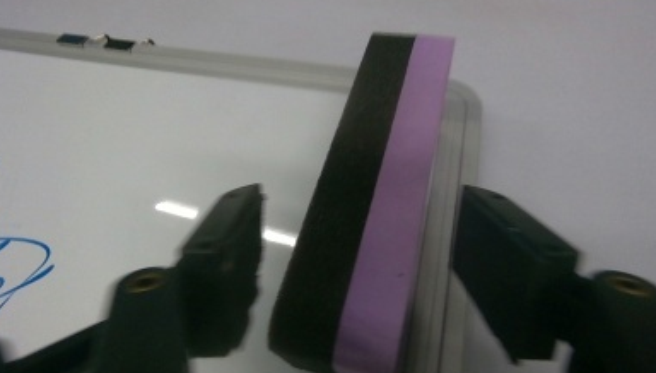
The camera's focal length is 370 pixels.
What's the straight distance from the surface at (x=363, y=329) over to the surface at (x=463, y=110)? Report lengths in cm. 12.4 cm
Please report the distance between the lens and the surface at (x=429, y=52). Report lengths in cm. 12.2 cm
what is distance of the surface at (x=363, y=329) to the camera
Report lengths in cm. 8.0 cm
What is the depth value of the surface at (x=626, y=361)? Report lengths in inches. 2.0 in
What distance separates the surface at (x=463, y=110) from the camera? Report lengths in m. 0.170 m
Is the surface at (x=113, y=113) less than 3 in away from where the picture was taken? no
